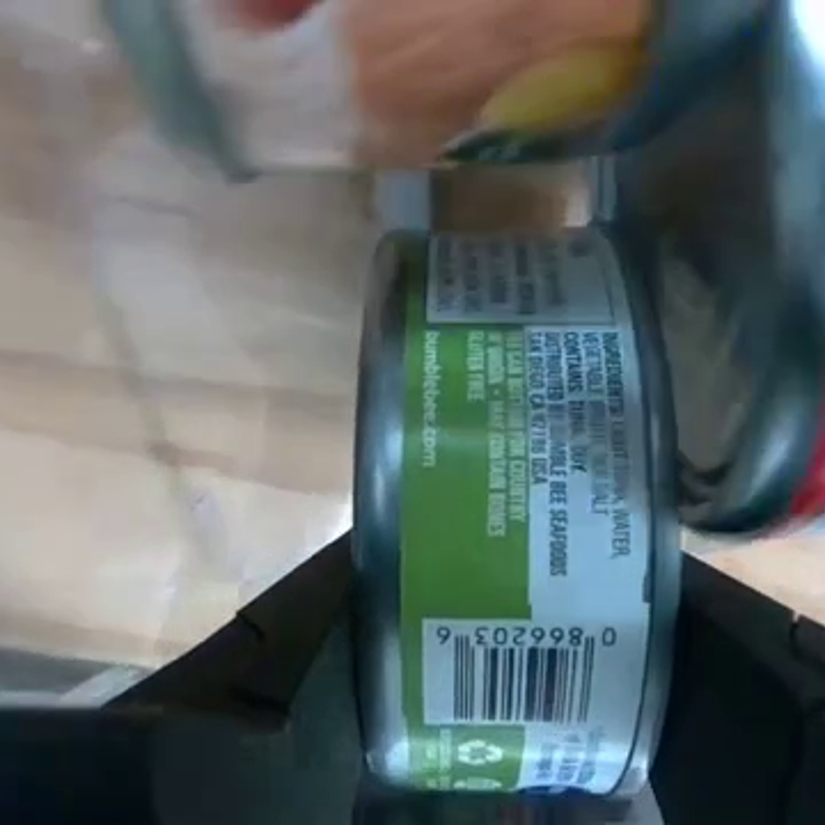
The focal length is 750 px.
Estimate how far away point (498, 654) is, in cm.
7.5
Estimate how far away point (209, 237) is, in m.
0.143
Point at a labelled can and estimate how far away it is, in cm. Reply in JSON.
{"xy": [516, 519], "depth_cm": 7.3}
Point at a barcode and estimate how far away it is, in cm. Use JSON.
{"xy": [521, 686], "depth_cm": 7.6}
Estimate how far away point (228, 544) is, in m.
0.209
